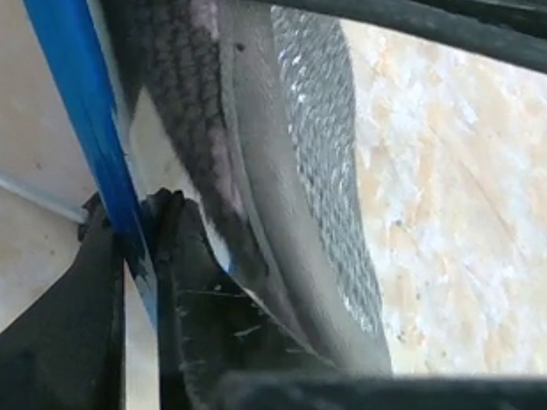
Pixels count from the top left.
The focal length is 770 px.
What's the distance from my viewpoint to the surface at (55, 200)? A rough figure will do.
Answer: 238 millimeters
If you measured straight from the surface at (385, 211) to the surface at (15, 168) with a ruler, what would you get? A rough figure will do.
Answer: 177 millimeters
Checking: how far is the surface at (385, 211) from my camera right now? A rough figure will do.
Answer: 353 millimeters
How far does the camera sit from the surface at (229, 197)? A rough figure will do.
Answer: 99 millimeters
